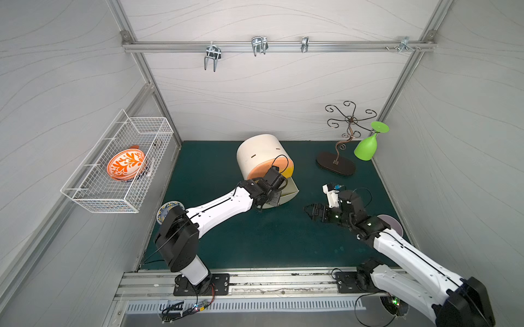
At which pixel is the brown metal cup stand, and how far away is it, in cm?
(336, 163), 111.4 cm
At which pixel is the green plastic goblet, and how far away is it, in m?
(364, 150), 0.894 m
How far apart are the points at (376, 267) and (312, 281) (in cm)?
24.7
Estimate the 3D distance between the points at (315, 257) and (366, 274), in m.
0.214
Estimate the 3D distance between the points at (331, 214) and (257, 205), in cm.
29.9
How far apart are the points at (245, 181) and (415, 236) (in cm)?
85.1
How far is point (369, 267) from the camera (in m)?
0.661
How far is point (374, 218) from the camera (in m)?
0.603
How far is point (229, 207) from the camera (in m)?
0.522
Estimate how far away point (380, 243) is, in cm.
54.5
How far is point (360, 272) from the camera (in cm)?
68.0
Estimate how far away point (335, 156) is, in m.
1.078
